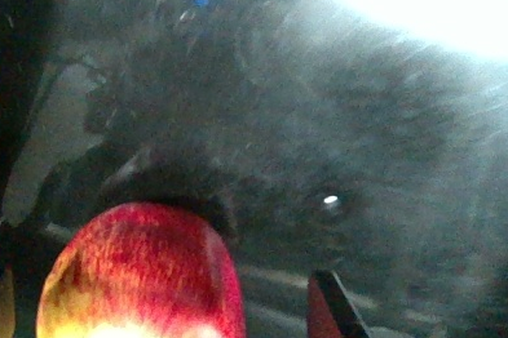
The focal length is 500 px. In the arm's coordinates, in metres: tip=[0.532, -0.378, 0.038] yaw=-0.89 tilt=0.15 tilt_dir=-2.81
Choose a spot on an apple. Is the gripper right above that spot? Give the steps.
Apple: pixel (140, 328)
Going straight down, the gripper lands at: (160, 297)
Gap right in the image: about -0.003 m
Gap up in the image: about 0.006 m (measured in the arm's xy plane; from this camera angle, the point appears below the landing spot)
Image right, in the arm's axes = (cos(yaw), sin(yaw)) = (cos(-0.89), sin(-0.89)) = (0.629, -0.777)
Image up, in the arm's axes = (-sin(yaw), cos(yaw)) = (0.777, 0.629)
Move = gap right * image right + gap up * image up = -0.003 * (0.629, -0.777) + 0.006 * (0.777, 0.629) = (0.003, 0.006) m
Goal = tip + move = (0.532, -0.378) + (0.003, 0.006) = (0.535, -0.372) m
Distance to move = sqrt(0.003^2 + 0.006^2) = 0.007 m
Lined up (within 0.02 m)? 0.007 < 0.02, so yes
